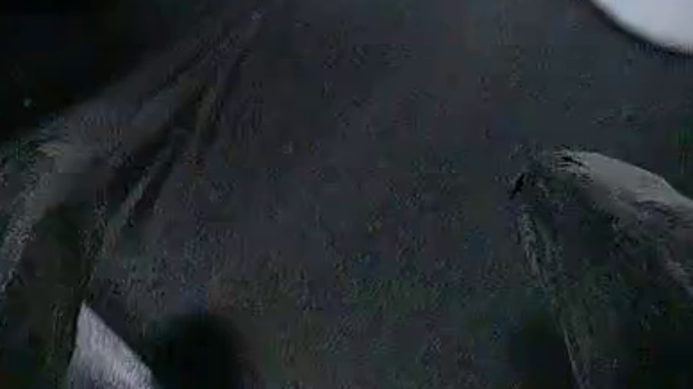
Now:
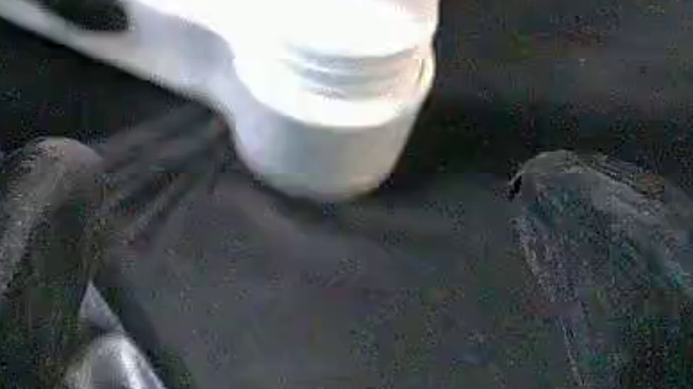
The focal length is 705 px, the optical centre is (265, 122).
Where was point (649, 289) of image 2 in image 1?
on the gripper
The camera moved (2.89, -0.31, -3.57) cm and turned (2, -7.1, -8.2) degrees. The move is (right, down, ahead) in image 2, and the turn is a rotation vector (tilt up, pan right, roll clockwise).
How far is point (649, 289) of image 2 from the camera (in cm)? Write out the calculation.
Match in image 1: it moves with the camera, so can't triangulate
Depth ≈ 7.0 cm
